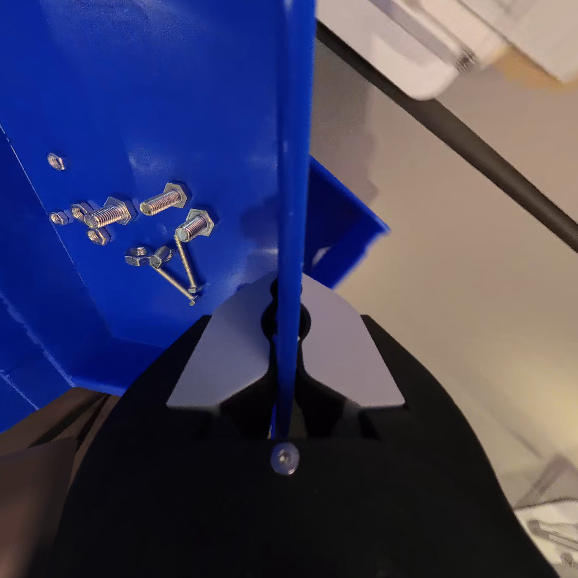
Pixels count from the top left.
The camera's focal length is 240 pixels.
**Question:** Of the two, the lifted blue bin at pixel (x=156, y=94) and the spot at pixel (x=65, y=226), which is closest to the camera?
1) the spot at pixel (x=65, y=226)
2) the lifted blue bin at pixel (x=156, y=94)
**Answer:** 2

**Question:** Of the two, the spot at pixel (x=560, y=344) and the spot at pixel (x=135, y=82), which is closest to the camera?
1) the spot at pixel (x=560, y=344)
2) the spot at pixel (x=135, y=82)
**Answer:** 2

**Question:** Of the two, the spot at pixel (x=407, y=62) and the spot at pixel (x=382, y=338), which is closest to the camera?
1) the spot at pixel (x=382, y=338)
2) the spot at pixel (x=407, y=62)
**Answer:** 1

